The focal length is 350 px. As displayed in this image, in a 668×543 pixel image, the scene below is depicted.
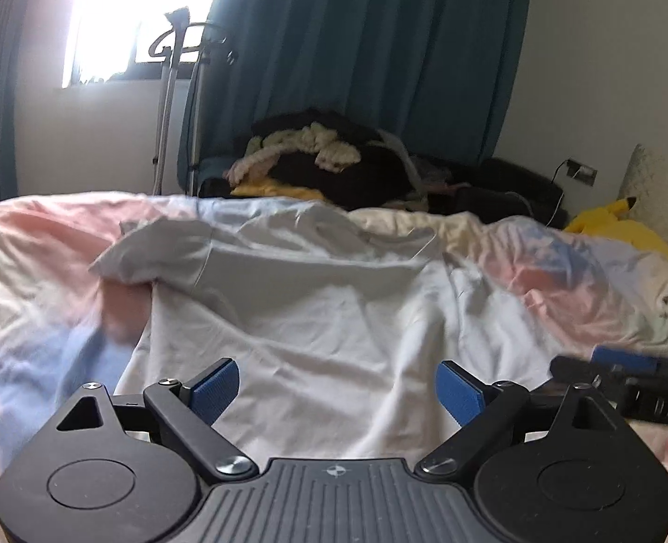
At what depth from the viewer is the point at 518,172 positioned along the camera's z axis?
1614mm

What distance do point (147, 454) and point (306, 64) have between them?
163.8cm

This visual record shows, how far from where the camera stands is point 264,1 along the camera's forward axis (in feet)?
3.772

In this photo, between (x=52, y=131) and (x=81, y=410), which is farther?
(x=52, y=131)

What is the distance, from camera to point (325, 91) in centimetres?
148.0

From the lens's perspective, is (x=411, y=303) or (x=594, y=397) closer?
(x=594, y=397)

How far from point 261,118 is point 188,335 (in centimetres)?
142.5

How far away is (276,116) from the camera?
1468 mm

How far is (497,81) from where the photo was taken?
1.664m

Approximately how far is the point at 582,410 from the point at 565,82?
1972 mm

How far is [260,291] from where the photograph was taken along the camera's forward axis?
0.342m

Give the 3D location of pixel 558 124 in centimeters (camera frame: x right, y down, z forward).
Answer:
(115.7, -77.0, 142.6)

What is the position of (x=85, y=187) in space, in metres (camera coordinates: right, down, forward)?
(-1.175, -0.404, 1.319)

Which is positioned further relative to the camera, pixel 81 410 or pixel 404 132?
pixel 404 132

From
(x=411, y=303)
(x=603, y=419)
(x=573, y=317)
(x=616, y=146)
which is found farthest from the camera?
(x=616, y=146)

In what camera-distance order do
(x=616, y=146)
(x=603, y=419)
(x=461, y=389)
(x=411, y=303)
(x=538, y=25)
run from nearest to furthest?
(x=603, y=419), (x=461, y=389), (x=411, y=303), (x=616, y=146), (x=538, y=25)

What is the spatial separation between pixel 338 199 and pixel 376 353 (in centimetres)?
96.7

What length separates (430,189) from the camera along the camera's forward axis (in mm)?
1522

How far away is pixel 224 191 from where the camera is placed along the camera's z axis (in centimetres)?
118.4

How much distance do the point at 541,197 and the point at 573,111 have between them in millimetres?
521

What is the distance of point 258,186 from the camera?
1.203 m

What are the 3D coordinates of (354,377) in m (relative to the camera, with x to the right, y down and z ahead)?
(0.016, 0.082, 0.266)

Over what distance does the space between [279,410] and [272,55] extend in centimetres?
151.0
